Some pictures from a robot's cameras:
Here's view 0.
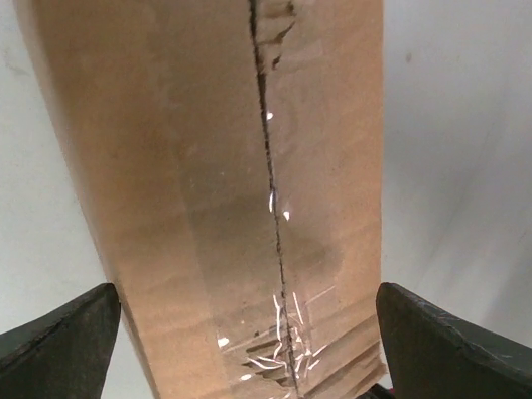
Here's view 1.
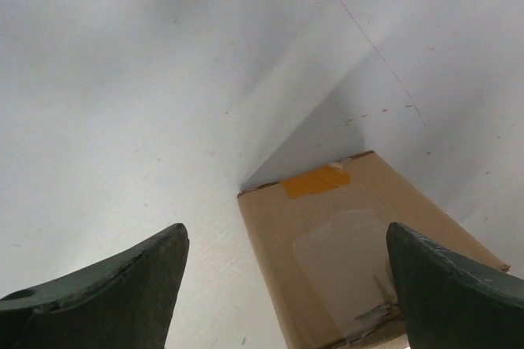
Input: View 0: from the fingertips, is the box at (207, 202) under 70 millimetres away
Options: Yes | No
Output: Yes
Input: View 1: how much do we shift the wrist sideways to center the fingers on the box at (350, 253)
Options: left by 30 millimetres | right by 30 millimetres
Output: right by 30 millimetres
